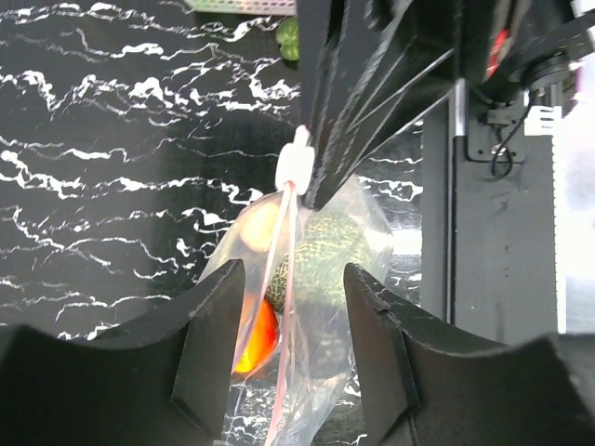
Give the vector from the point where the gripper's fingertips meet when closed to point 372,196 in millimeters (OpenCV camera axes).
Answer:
(91, -56, 290)

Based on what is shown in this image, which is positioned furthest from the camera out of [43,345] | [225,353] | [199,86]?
[199,86]

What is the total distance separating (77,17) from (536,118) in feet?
1.97

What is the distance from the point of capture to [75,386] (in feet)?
0.14

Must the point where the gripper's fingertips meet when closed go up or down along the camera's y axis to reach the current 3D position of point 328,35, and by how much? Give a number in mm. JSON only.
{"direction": "up", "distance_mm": 80}

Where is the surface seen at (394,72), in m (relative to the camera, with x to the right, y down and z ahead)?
(0.036, -0.057, 0.134)

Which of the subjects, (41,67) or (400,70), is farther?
(41,67)

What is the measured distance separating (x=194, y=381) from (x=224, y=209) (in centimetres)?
37.1

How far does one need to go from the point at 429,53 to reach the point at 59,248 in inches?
18.46

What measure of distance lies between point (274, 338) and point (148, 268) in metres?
0.22

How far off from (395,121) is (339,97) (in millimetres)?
43

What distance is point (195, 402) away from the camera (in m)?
0.08

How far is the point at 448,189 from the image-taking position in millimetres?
441

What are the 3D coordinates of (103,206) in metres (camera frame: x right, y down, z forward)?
(-0.241, -0.024, 0.445)

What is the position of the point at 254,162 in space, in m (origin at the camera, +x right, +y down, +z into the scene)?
(-0.055, -0.079, 0.447)

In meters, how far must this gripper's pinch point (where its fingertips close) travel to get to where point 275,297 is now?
0.15

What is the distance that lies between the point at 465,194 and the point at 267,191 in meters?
0.24

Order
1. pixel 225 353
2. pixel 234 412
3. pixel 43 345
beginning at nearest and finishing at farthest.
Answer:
1. pixel 43 345
2. pixel 225 353
3. pixel 234 412

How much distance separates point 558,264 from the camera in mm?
427

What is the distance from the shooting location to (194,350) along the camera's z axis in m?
0.08

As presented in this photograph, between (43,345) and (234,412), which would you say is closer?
(43,345)

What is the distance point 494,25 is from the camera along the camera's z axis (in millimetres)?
116

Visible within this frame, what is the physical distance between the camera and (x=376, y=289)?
114 millimetres

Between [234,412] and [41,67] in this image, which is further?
[41,67]

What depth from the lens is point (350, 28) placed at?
108 mm

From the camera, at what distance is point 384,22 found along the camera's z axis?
0.333ft

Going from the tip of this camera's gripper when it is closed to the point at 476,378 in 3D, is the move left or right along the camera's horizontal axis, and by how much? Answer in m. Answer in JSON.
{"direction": "right", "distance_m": 0.024}
